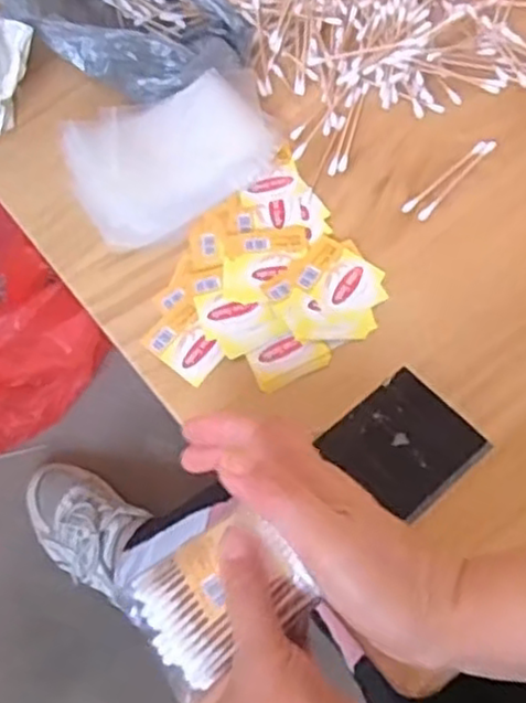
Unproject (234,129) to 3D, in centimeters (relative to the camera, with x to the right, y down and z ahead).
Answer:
(-1.8, -13.8, 46.7)

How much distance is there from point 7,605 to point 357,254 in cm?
66.5

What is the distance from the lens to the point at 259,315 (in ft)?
1.414

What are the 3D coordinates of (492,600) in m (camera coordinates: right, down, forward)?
(0.081, 0.088, 0.288)

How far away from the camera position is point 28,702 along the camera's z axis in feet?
2.807

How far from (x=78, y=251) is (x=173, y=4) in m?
0.204

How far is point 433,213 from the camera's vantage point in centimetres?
45.9

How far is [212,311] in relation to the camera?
43.4 cm

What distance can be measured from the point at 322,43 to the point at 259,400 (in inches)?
9.92

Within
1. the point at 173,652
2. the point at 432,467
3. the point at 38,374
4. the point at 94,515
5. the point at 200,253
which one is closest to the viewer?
the point at 173,652

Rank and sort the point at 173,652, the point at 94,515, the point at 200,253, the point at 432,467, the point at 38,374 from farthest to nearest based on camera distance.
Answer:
the point at 38,374 → the point at 94,515 → the point at 200,253 → the point at 432,467 → the point at 173,652

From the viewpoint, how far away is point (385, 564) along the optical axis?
0.973ft

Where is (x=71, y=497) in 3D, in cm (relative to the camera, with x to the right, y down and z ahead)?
(-21.8, 16.3, 88.0)

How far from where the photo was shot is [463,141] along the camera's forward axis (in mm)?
480

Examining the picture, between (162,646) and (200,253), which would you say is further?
(200,253)

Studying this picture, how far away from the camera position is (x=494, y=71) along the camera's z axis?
0.495 meters

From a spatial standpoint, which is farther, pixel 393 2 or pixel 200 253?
pixel 393 2

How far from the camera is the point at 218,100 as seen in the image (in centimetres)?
47.0

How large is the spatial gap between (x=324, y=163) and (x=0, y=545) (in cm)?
66.3

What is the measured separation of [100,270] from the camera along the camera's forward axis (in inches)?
17.98

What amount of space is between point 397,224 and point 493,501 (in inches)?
6.51

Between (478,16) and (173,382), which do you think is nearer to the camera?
(173,382)

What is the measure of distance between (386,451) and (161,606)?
0.134 m
